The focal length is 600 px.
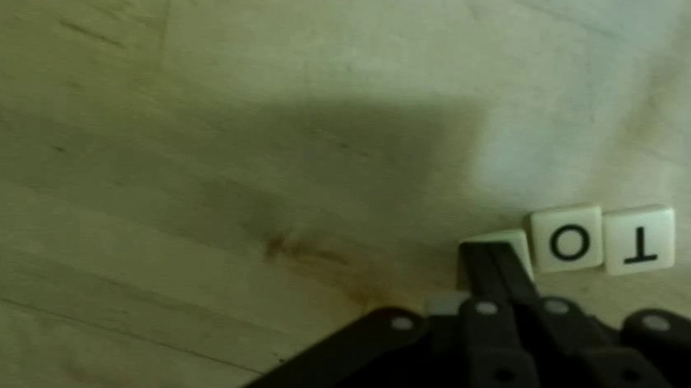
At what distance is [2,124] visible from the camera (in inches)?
6.79

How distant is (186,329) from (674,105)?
157 mm

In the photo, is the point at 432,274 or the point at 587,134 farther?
the point at 432,274

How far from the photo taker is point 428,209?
0.17 meters

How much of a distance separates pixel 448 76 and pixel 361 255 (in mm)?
58

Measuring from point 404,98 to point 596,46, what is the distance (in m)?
0.05

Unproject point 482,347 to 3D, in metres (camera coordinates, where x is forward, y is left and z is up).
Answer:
(0.104, -0.024, -0.027)

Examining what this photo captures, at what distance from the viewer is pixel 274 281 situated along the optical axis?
18.5cm

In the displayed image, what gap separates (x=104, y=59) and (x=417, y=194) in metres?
0.09

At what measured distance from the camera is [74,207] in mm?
181

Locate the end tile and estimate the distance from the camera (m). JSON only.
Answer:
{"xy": [519, 241], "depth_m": 0.169}

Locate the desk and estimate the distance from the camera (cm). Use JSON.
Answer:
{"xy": [48, 303], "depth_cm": 19.8}

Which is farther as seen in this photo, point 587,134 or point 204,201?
point 204,201

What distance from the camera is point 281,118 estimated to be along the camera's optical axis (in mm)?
163

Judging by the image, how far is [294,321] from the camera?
0.19 meters

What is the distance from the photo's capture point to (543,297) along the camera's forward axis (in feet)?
0.42

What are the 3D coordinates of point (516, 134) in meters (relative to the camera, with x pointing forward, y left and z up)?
(0.157, -0.045, 0.016)

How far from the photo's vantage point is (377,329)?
11.6 centimetres
